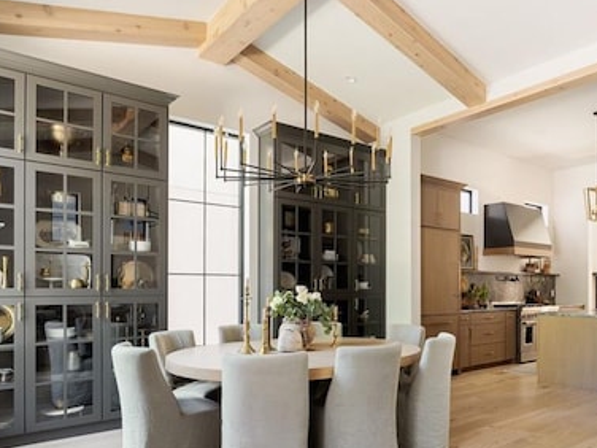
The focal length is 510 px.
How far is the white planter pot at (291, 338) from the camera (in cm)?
334.6
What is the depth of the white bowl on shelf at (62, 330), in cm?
387.9
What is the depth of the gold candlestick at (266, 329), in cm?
316.2
